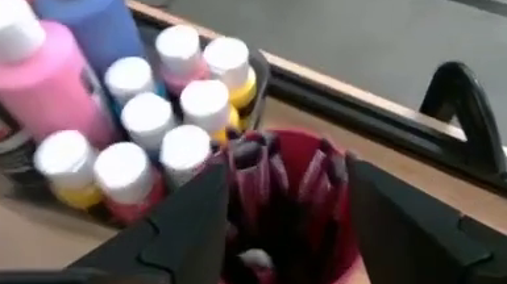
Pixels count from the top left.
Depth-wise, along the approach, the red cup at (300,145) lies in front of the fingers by 8.3 centimetres.
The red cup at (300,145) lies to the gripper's right.
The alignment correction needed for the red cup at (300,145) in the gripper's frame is 1.0 centimetres right and 3.2 centimetres down.
